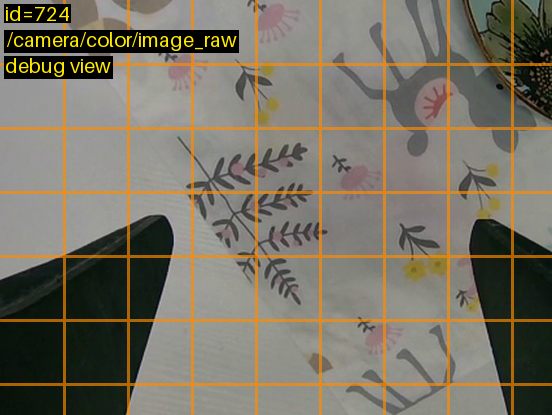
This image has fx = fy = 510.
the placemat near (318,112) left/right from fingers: 0.007 metres left
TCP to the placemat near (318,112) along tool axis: 0.122 metres
